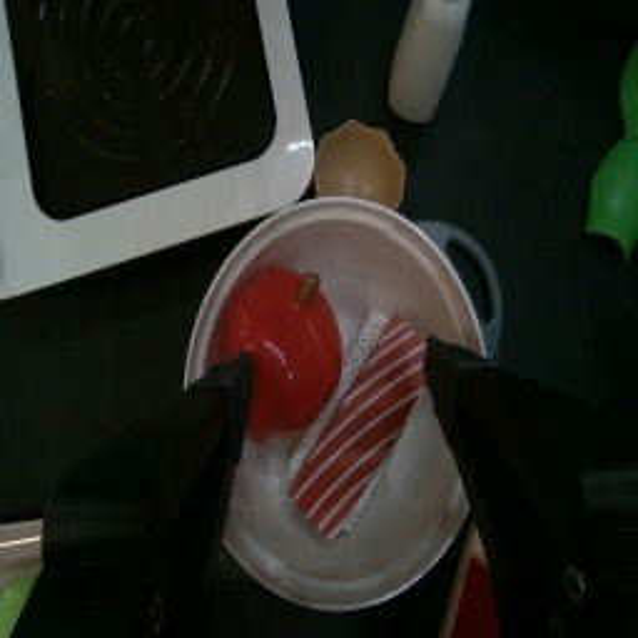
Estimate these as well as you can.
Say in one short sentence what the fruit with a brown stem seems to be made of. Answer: It seems to be made of shiny plastic.
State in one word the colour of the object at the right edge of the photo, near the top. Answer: Green
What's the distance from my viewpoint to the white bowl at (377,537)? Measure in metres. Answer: 0.166
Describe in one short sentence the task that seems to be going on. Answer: The gripper seems to be picking up or placing a striped item in a round container.
